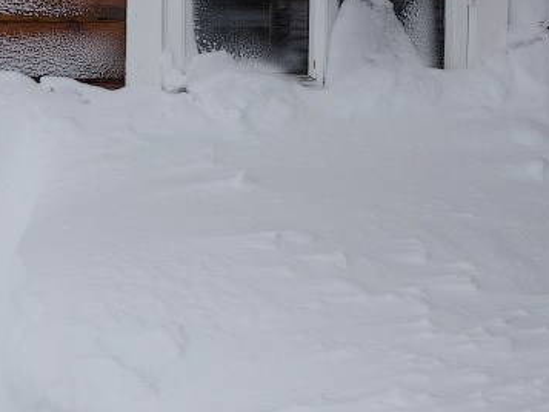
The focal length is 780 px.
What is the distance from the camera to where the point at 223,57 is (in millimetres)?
2904

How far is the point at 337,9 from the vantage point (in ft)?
9.82

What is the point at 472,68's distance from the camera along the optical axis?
3.09 m

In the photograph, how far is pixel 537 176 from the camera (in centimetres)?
269

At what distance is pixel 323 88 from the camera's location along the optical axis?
2944 millimetres

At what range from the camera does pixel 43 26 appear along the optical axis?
8.95 ft
